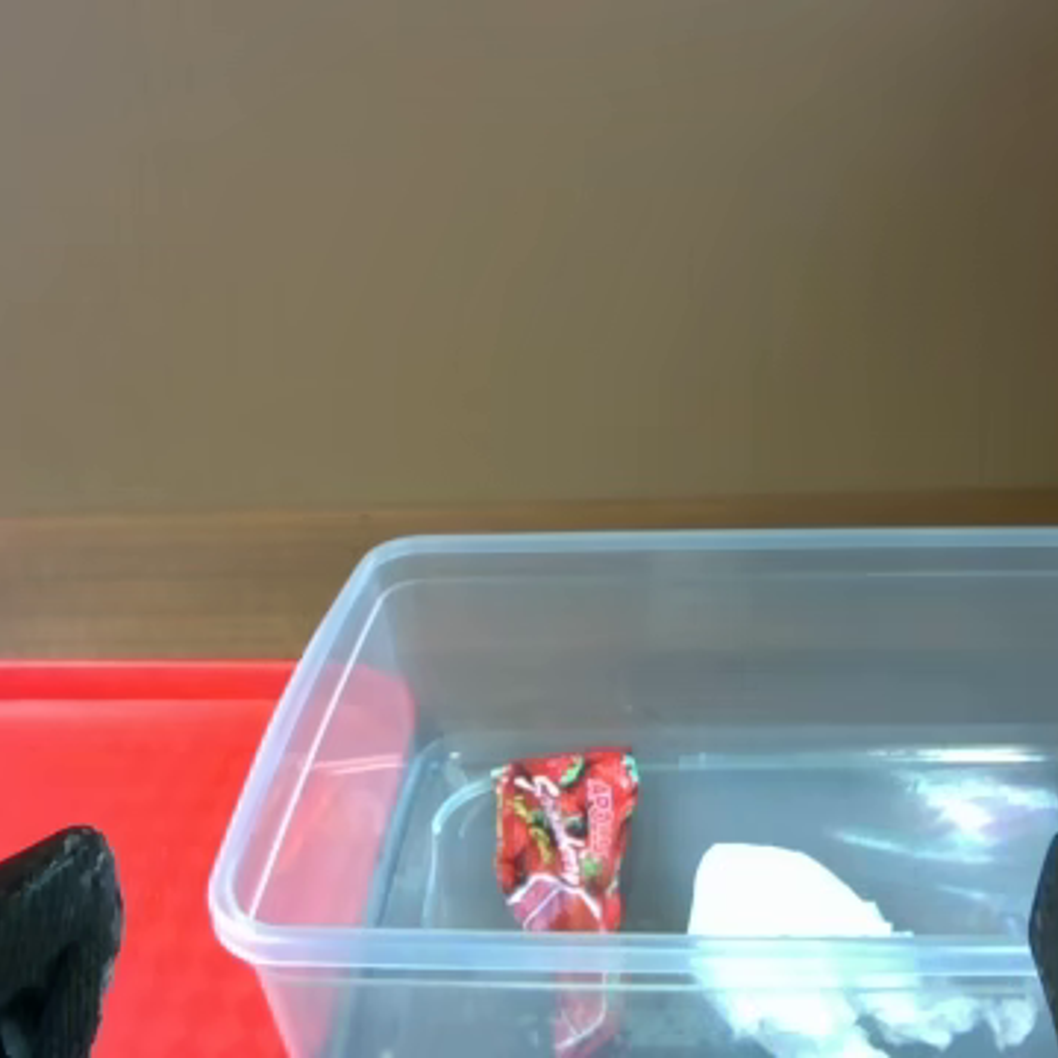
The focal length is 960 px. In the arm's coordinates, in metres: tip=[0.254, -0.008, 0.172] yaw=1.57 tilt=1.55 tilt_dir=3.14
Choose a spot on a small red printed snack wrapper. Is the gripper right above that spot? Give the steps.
Small red printed snack wrapper: pixel (562, 794)
Going straight down, the gripper lands: below the image
Gap right in the image ≈ -0.009 m
Gap up in the image ≈ 0.206 m
Image right, in the arm's axes = (cos(yaw), sin(yaw)) = (cos(1.57), sin(1.57)) = (0.001, 1.000)
Image up, in the arm's axes = (-sin(yaw), cos(yaw)) = (-1.000, 0.001)
Move = gap right × image right + gap up × image up = -0.009 × (0.001, 1.000) + 0.206 × (-1.000, 0.001) = (-0.206, -0.009) m
Target = tip + move = (0.254, -0.008) + (-0.206, -0.009) = (0.048, -0.017) m
Length of the move = √((-0.206)² + (-0.009)²) = 0.206 m
Lined up (within 0.02 m)? 0.206 ≥ 0.02, so no
